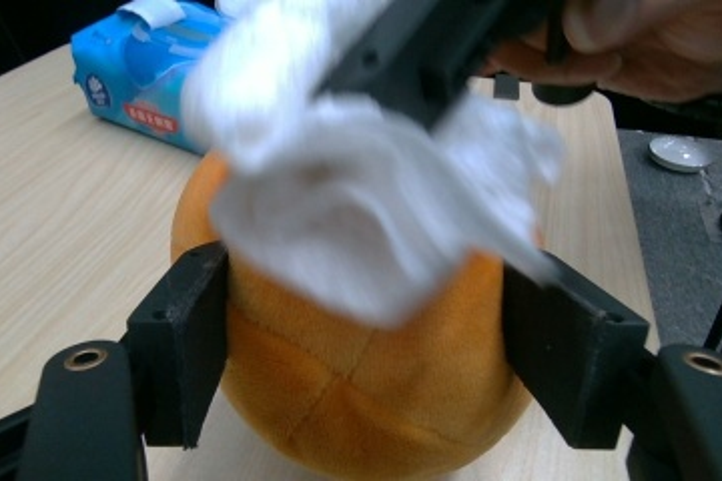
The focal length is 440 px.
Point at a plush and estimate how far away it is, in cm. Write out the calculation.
Position in the image: (380, 403)
Edge pixels: (227, 364), (508, 366)
Size in pixels = √((508 − 227)² + (366 − 364)²) = 281 px
Physical size ≈ 5.8 cm
Distance = focal length × physical size ÷ size in pixels = 440 × 5.8 ÷ 281 = 9.1 cm
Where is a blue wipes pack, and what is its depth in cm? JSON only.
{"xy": [137, 51], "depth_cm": 31.4}
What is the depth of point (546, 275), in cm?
7.6
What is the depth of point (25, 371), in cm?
20.6
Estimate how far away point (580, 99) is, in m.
0.169
